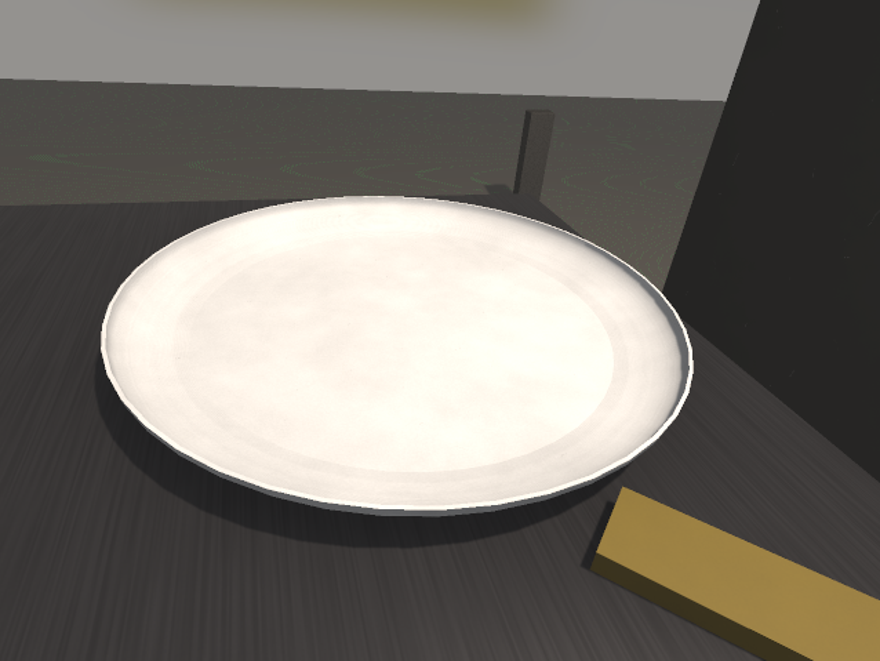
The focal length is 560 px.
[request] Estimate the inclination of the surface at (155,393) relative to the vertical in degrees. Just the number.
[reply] 67
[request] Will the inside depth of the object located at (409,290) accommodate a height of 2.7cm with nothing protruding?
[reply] no
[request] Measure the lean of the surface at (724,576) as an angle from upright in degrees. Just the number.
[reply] 90
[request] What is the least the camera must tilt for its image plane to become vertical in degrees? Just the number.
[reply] 33
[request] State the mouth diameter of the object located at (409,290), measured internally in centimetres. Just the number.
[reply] 26.7
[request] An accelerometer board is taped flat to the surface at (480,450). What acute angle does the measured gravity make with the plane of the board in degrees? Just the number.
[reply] 90
